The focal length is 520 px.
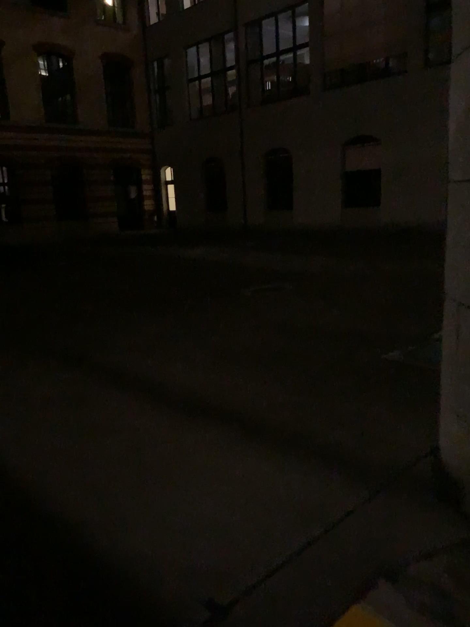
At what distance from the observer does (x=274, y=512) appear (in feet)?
7.95

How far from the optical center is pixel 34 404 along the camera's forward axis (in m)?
4.08

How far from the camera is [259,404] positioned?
3.76m

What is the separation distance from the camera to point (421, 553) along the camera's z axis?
208 cm

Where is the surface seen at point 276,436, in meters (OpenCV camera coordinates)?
(0.26, 0.80, 3.22)

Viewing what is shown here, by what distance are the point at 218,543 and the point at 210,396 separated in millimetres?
1792

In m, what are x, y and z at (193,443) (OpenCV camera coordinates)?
(-0.25, 0.84, 3.20)

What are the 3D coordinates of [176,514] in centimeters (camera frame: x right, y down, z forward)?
(-27, 98, 245)

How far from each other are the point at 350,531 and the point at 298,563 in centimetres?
30

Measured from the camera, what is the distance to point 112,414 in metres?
3.77

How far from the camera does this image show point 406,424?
322 cm

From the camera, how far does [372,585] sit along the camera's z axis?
1931 millimetres

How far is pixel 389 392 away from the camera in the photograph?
12.3 ft

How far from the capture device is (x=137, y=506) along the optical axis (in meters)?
2.55
